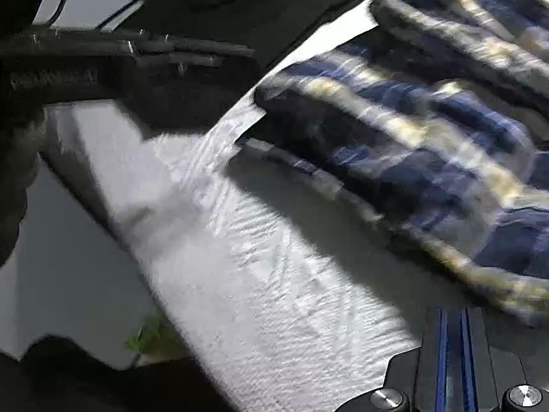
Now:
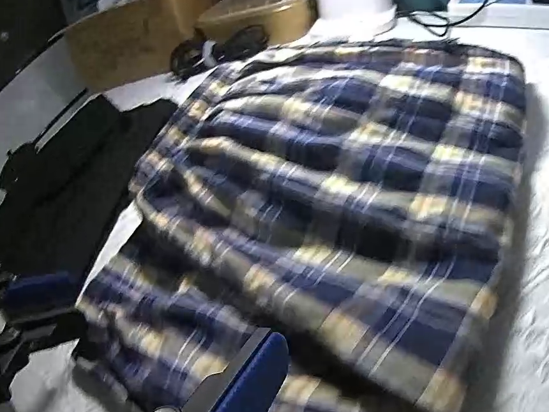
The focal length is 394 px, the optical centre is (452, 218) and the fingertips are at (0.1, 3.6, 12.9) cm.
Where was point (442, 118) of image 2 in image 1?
out of view
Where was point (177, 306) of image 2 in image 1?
[455, 102]
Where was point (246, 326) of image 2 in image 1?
[536, 150]
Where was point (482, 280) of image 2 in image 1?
out of view
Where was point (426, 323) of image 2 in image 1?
out of view
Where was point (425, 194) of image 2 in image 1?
out of view
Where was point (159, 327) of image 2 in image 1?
[418, 116]
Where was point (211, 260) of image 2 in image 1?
[509, 66]
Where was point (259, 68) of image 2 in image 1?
out of view
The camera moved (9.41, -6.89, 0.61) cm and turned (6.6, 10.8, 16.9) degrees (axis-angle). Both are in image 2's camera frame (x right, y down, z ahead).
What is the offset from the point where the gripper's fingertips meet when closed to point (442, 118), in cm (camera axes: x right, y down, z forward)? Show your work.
In image 1: out of view, so can't triangulate
Depth by eye ≈ 23.2 cm
Right of the camera = (x − centre x) × depth ÷ focal length = (442 − 452) × 23.2 ÷ 394 = -0.6 cm
Down from the camera = (y − centre y) × depth ÷ focal length = (118 − 218) × 23.2 ÷ 394 = -5.9 cm
Offset = (right, down, depth) − fingertips = (-0.6, -5.9, 23.2) − (0.1, 3.6, 12.9) = (-0.7, -9.5, 10.3) cm
If I closed now, would that point be between the fingertips? no
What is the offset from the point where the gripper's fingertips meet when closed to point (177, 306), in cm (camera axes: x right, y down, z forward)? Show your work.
In image 1: (455, 102)
Lens distortion: too large to triangulate
Depth by eye ≈ 15.8 cm
Right of the camera ≈ -13.7 cm
Down from the camera ≈ 4.4 cm
Offset = (right, down, depth) − fingertips = (-13.7, 4.4, 15.8) − (0.1, 3.6, 12.9) = (-13.8, 0.8, 2.9) cm
If I closed now, would that point be between the fingertips? no
